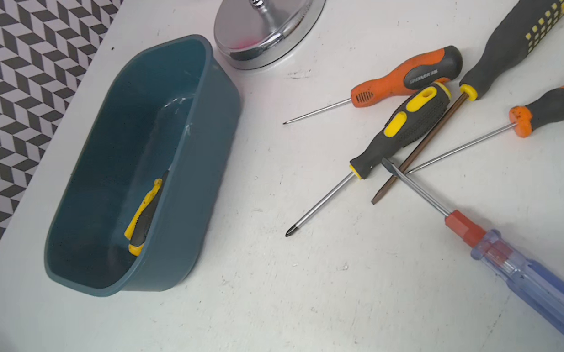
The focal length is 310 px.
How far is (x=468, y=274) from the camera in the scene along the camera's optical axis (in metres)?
0.178

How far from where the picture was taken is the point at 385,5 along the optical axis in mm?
294

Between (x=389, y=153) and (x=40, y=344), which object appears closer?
(x=389, y=153)

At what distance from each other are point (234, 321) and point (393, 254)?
5.25 inches

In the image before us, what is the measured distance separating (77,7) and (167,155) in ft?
1.411

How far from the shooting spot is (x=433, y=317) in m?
0.177

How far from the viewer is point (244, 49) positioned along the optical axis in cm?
34.0

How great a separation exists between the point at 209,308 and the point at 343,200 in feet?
0.468

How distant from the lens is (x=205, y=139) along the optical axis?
0.934 feet

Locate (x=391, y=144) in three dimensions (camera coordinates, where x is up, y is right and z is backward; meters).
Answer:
(0.020, 0.078, -0.217)

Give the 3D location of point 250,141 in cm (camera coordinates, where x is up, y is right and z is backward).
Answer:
(3.1, -3.0, -30.9)

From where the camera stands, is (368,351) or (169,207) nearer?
(368,351)

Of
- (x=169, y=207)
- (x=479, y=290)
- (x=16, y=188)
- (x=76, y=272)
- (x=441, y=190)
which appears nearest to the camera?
(x=479, y=290)

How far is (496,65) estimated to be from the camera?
0.201 meters

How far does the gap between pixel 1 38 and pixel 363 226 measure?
62.5 centimetres

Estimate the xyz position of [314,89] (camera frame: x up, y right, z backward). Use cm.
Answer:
(7.6, 3.2, -29.6)

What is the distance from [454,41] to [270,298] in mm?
237

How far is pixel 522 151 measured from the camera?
0.619ft

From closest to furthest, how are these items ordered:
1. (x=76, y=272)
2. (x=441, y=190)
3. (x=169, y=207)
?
(x=441, y=190) → (x=169, y=207) → (x=76, y=272)

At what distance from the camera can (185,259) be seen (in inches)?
10.67

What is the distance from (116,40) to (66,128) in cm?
17.1

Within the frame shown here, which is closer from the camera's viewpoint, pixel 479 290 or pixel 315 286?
pixel 479 290

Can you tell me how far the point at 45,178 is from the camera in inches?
19.70
